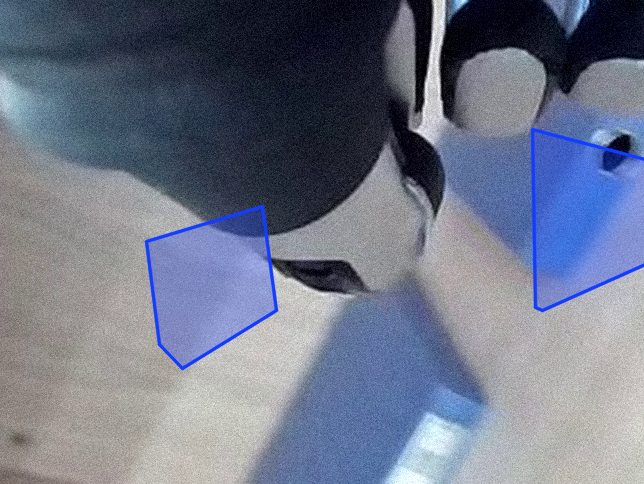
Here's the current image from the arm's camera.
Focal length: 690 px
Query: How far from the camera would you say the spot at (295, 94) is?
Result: approximately 67 millimetres
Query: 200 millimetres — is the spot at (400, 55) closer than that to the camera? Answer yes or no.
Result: yes
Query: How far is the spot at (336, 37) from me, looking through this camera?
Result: approximately 66 millimetres
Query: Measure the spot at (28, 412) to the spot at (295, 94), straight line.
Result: approximately 574 millimetres
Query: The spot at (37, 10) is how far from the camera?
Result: approximately 53 millimetres
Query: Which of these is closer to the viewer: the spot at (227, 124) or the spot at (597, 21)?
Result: the spot at (227, 124)
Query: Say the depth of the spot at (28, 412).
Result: approximately 577 millimetres
